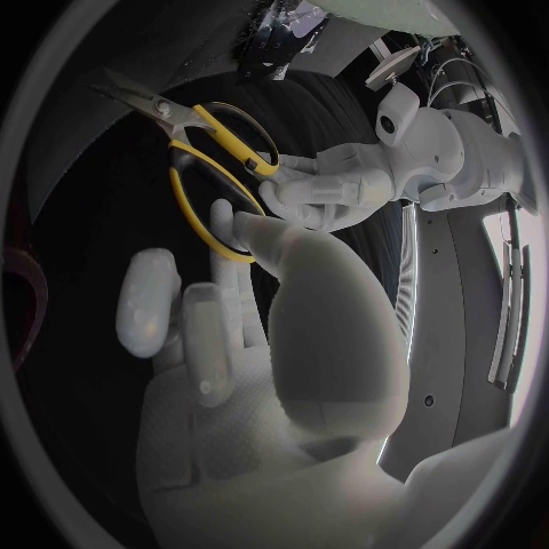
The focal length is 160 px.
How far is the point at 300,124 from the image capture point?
0.718 m

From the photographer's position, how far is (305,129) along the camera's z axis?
29.12 inches

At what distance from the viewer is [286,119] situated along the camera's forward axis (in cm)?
66.5

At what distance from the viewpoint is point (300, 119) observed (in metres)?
0.723

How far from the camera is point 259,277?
0.558m

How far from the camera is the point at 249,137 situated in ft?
1.741

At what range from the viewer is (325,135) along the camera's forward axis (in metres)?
0.845

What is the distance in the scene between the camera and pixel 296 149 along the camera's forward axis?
26.87 inches
